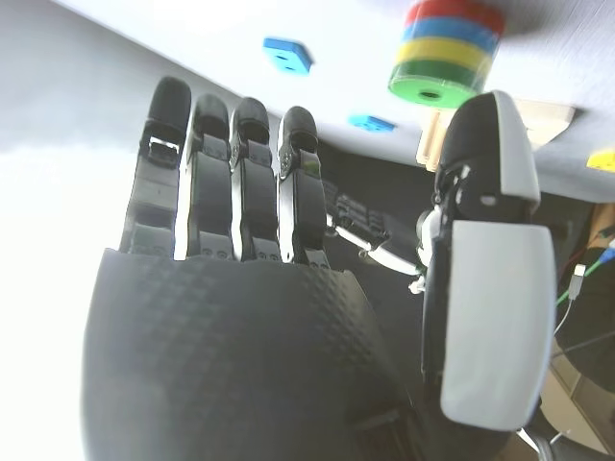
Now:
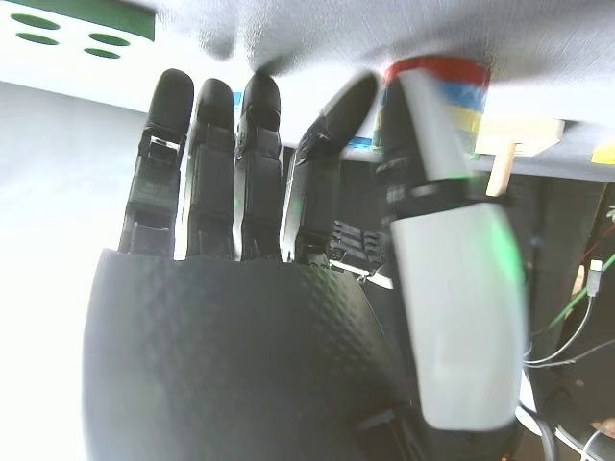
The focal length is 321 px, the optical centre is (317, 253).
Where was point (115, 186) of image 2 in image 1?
[125, 130]
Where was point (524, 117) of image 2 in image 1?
[540, 99]
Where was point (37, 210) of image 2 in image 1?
[45, 138]
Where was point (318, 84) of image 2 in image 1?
[362, 33]
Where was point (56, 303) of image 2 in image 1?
[49, 238]
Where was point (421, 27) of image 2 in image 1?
out of view
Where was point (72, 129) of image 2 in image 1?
[92, 61]
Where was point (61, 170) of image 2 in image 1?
[74, 101]
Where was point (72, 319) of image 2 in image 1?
[62, 259]
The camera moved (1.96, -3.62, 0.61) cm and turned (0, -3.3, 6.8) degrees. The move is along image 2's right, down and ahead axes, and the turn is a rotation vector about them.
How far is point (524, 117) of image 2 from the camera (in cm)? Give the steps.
In image 1: (540, 99)
Lens distortion: too large to triangulate
Estimated depth ≈ 19.1 cm
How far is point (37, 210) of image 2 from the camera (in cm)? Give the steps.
In image 1: (45, 138)
Lens distortion: too large to triangulate
Estimated depth ≈ 29.4 cm
